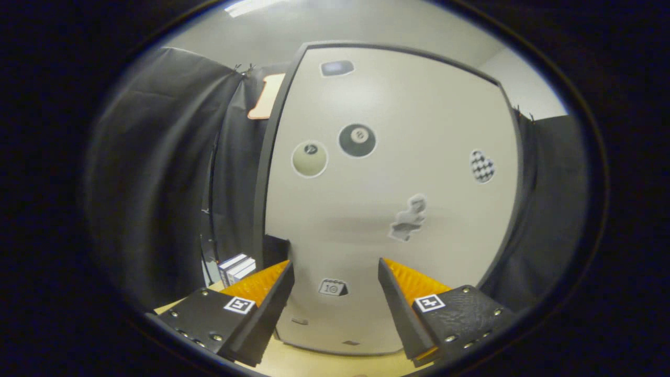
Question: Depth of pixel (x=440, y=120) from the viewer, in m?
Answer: 0.136 m

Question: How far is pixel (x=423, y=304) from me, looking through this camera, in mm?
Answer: 61 mm

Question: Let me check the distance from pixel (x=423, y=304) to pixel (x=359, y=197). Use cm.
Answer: 11.3 cm

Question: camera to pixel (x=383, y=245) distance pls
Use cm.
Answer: 15.0 cm

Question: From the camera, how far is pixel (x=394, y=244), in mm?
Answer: 149 mm

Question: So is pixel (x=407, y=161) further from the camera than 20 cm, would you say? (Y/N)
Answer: N

